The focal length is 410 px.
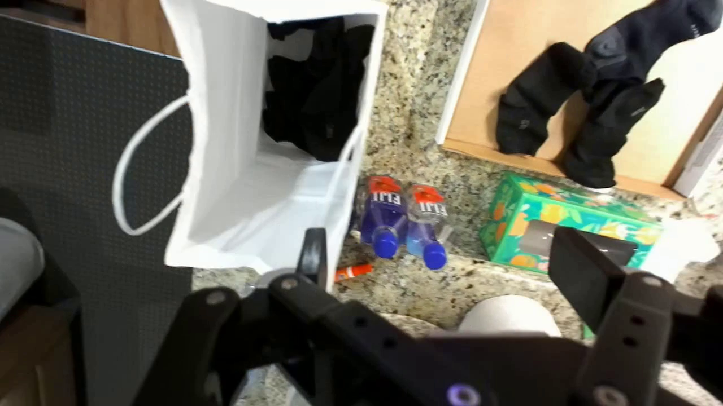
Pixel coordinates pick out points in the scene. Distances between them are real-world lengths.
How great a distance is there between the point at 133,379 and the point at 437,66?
2.149 meters

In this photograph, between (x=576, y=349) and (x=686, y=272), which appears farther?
(x=686, y=272)

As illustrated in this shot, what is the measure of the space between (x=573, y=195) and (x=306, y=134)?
0.408m

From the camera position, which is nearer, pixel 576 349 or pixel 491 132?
pixel 576 349

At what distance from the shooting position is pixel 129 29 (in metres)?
1.362

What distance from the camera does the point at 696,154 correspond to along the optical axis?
647 millimetres

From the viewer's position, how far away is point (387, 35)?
581 millimetres

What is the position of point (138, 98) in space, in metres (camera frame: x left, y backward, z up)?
(0.791, -1.449, 0.367)

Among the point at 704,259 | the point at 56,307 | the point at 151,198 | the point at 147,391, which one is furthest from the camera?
the point at 56,307

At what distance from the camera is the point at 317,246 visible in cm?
14.0

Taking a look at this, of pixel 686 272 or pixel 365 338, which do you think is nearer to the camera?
pixel 365 338

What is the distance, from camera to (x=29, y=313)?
1.686m

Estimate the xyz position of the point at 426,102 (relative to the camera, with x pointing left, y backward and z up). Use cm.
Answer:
(-9.3, -62.1, 15.2)

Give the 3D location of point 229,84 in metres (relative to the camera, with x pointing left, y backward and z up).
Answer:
(0.128, -0.393, 0.113)

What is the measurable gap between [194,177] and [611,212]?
1.872 feet

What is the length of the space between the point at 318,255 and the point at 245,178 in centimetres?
41.8

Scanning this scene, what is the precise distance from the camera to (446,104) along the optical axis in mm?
617

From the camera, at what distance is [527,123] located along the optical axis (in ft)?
2.012

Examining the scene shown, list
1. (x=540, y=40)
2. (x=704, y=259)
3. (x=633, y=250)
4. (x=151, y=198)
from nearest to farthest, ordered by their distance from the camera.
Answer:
(x=540, y=40) < (x=633, y=250) < (x=704, y=259) < (x=151, y=198)

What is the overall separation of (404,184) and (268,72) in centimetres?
26.9

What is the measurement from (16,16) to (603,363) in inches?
72.19

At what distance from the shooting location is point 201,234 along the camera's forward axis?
0.387m

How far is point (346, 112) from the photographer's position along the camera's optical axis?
0.593 m
